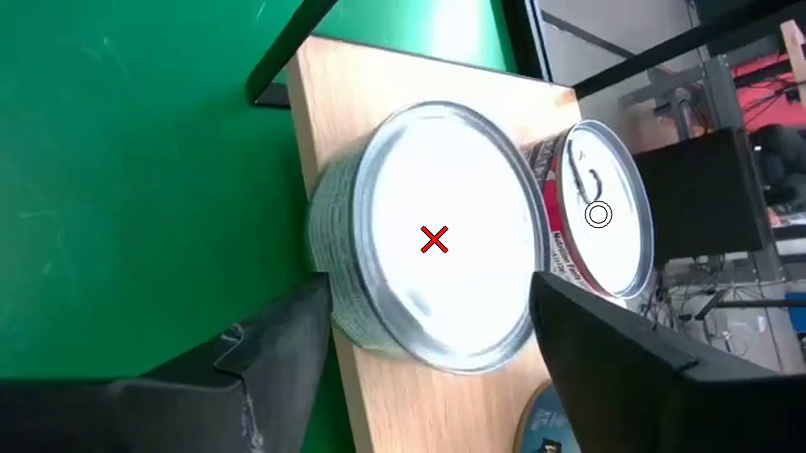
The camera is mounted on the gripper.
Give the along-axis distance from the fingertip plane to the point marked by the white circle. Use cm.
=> Approximately 8.1 cm.
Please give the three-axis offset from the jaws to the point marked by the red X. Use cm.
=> Left by 0.1 cm, up by 0.8 cm and forward by 1.6 cm.
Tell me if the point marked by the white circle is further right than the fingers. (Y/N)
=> Y.
